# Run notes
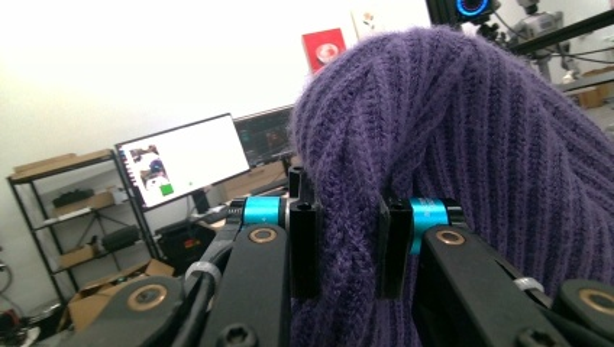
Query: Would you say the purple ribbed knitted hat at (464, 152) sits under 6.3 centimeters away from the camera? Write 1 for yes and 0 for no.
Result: 0
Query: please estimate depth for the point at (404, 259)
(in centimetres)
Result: 8.6 centimeters
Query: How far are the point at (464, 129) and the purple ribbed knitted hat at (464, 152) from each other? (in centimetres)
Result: 0.8 centimeters
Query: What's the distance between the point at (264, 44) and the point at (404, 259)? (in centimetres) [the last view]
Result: 349.2 centimeters
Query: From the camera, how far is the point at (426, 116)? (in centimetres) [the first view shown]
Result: 9.7 centimeters
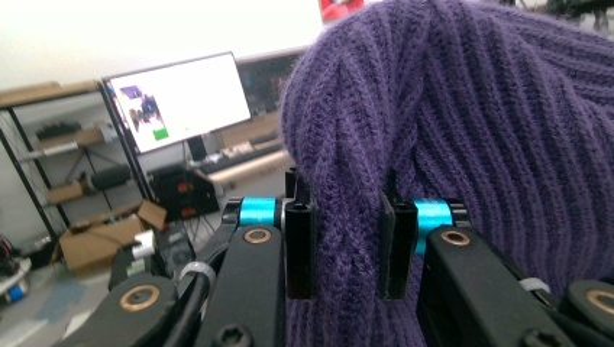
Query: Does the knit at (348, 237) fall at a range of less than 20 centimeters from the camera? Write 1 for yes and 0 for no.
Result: 1
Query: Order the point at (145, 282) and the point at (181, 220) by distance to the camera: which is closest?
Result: the point at (145, 282)
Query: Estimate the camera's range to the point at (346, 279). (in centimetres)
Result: 8.6 centimeters
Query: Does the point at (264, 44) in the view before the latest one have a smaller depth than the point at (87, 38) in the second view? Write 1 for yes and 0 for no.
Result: 0
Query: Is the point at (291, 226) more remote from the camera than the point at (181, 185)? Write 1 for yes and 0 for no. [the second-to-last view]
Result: 0
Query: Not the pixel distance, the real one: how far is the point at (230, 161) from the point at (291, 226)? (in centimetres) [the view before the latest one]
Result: 179.5 centimeters
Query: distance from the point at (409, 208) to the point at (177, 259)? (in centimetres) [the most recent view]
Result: 167.0 centimeters
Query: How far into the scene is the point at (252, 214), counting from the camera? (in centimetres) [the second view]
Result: 9.0 centimeters
